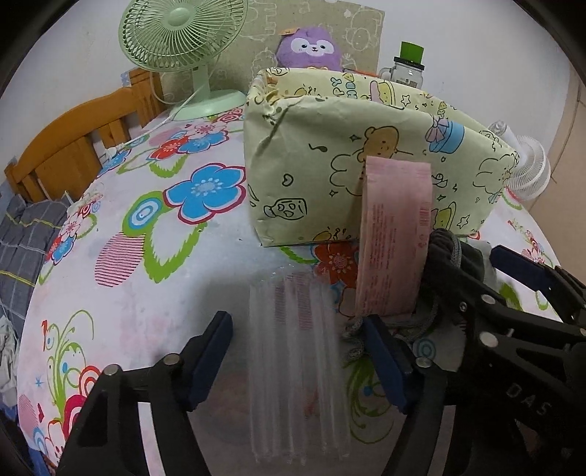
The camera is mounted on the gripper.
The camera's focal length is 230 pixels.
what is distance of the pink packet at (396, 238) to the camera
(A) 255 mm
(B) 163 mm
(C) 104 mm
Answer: C
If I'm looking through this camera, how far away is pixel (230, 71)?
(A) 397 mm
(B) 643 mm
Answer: A
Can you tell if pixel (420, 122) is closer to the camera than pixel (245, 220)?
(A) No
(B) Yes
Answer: B
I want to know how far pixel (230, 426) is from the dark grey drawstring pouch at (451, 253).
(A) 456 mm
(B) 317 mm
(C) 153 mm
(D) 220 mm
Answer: C
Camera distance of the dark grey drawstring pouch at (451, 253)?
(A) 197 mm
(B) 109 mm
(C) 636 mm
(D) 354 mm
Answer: B
